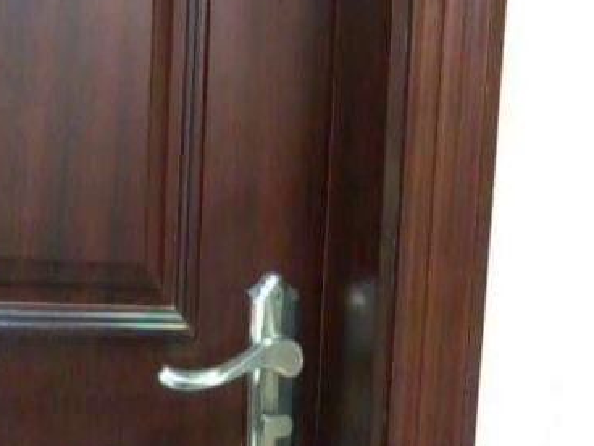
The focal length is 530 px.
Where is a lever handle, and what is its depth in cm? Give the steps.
Location: (276, 356)
Opposite edges: (158, 375), (302, 354)
Span in pixels = √((302 − 158)² + (375 − 354)²) = 146 px
Real span ≈ 11.2 cm
Depth = focal length × real span ÷ span in pixels = 530 × 11.2 ÷ 146 = 40.7 cm
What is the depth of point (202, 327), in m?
0.437
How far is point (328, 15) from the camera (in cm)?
44.2
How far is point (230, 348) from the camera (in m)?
0.443
